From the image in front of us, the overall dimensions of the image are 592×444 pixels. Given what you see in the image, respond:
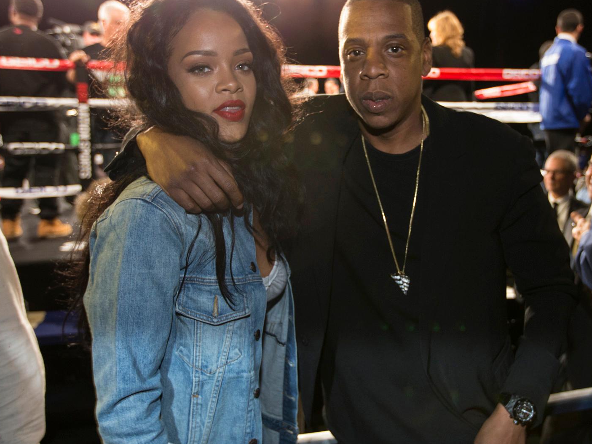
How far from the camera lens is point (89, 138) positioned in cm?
373

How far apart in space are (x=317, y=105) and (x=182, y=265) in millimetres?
951

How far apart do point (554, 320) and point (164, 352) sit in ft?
3.74

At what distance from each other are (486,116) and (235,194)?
3.15ft

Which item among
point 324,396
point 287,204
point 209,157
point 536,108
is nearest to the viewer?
point 209,157

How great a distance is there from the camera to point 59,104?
369 centimetres

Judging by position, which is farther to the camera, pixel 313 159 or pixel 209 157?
pixel 313 159

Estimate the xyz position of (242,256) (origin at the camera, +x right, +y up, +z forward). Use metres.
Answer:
(-0.15, -0.09, 1.30)

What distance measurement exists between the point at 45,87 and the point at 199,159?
143 inches

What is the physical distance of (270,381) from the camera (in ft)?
4.86

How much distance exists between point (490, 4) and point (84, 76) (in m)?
7.67

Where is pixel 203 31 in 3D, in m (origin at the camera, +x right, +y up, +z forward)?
(-0.26, 0.53, 1.28)

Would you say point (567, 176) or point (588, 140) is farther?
point (588, 140)

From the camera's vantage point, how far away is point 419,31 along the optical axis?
1717 millimetres

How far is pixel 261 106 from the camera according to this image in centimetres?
153

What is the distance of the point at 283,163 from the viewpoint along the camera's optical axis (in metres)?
1.48

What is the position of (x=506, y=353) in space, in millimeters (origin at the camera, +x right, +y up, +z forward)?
(677, -422, 1603)

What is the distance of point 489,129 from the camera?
1.59m

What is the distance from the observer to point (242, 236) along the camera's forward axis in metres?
1.33

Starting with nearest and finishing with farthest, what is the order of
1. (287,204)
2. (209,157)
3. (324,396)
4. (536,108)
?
(209,157)
(287,204)
(324,396)
(536,108)

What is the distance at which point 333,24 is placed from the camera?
7850 millimetres

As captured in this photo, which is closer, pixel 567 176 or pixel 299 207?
pixel 299 207

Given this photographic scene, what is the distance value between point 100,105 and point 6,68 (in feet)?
2.72
